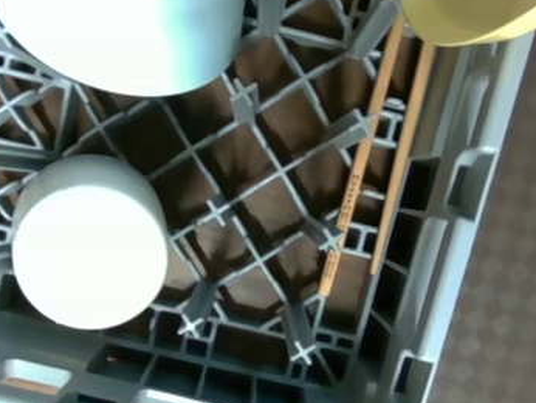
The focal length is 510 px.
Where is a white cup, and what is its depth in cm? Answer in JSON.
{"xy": [87, 245], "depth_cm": 18.8}
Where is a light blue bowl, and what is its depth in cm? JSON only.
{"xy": [123, 25], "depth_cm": 19.6}
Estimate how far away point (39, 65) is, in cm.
28.6
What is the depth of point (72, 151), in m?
0.298
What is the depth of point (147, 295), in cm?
19.8
